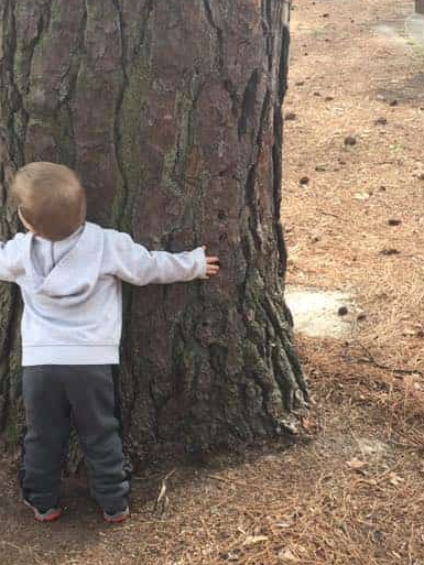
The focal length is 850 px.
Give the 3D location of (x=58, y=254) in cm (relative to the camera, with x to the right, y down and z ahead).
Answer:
(-48, -8, 271)

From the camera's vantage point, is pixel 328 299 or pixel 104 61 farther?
pixel 328 299

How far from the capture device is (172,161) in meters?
2.76

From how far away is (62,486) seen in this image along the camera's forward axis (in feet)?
9.70

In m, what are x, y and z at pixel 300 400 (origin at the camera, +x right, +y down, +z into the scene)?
(0.34, 0.45, 3.26)

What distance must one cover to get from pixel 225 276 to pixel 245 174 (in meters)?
0.36

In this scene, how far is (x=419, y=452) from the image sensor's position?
322cm

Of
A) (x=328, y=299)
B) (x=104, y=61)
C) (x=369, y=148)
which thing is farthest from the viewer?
(x=369, y=148)

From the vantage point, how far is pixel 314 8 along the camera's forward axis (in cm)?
1507

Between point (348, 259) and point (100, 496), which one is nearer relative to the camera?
point (100, 496)

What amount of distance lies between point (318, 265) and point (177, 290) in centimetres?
233

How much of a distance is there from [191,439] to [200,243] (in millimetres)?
722

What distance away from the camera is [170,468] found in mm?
3014

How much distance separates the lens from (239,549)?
2702 millimetres

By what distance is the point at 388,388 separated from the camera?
3607 mm

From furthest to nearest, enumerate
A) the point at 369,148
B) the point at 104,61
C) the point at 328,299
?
the point at 369,148 → the point at 328,299 → the point at 104,61

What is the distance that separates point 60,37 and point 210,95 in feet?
1.59

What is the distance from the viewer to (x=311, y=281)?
4873 mm

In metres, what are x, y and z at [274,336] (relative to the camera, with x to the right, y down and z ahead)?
(0.23, 0.20, 3.17)

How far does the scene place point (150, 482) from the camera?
116 inches

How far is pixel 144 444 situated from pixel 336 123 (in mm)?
5699

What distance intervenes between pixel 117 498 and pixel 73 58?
1388 millimetres

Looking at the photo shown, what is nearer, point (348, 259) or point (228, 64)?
point (228, 64)
